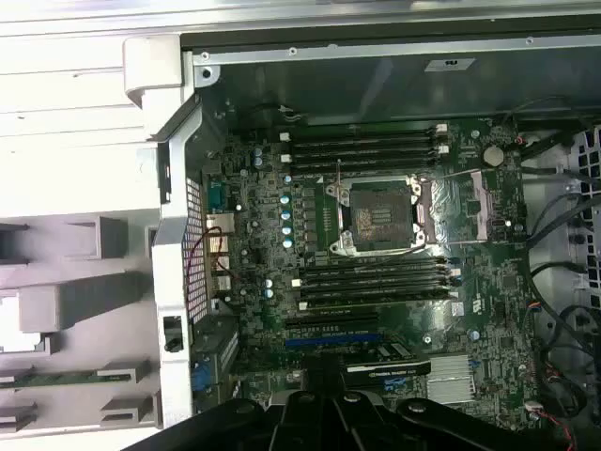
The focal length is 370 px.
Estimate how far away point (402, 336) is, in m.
0.356
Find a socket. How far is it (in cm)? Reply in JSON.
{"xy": [380, 219], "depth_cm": 35.7}
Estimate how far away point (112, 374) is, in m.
0.340
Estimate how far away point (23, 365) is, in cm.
35.8
